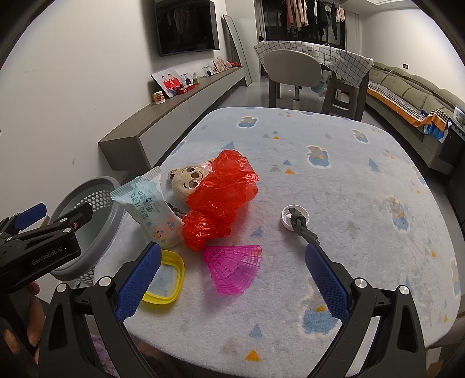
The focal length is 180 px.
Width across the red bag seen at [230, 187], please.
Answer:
0.059 m
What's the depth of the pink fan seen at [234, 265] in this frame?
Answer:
0.167 m
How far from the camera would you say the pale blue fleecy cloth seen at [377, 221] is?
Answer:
0.226 m
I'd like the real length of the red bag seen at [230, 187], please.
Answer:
0.122 m
